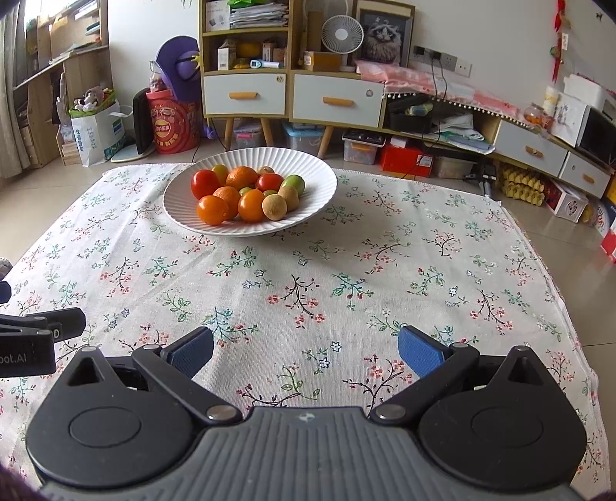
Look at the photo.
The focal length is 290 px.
How much larger is the depth of the red bucket @ [173, 126] than that of the flowered tablecloth @ [385, 270]? Measure in cm. Format: JSON -> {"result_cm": 87.6}
Of the drawer cabinet @ [292, 96] and the white ribbed bowl @ [319, 192], is the latter farther from the camera? Format: JSON -> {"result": false}
Which one's further back, the spot at pixel [514, 167] or the green fruit @ [294, 183]? Format: JSON -> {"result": "spot at pixel [514, 167]"}
I need to know which of the spot at pixel [377, 146] and the spot at pixel [268, 355] is farther from the camera. Format: JSON -> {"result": "spot at pixel [377, 146]"}
I want to know how far the spot at pixel [475, 186] is from the camera. Measure in cm. Format: JSON -> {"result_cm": 114.7}
How much distance separates the camera from the spot at pixel [196, 324]? Measure in cm. Format: JSON -> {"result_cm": 23.0}
